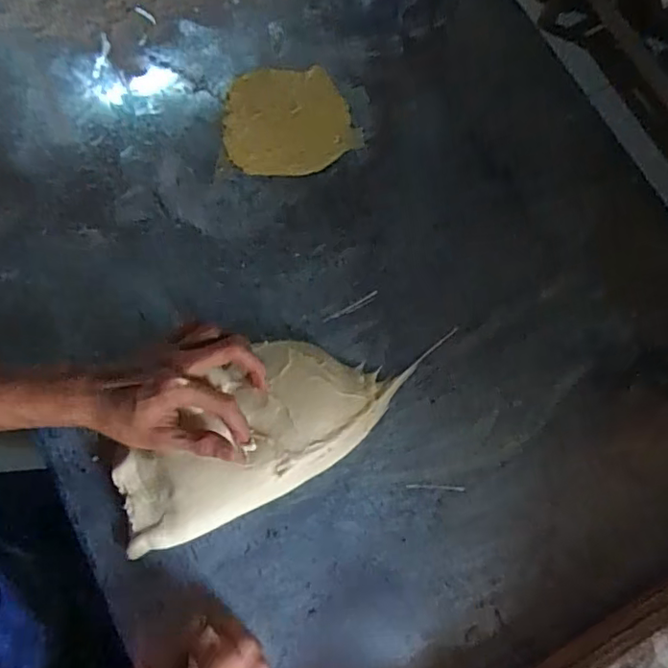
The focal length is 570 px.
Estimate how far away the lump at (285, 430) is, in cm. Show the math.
Opposite edges: (130, 533), (456, 328)
Real size ≈ 32.6 cm
Apparent size = √((456 − 130)² + (533 − 328)²) = 385 px
Depth = focal length × real size / apparent size = 570 × 32.6 / 385 = 48.3 cm
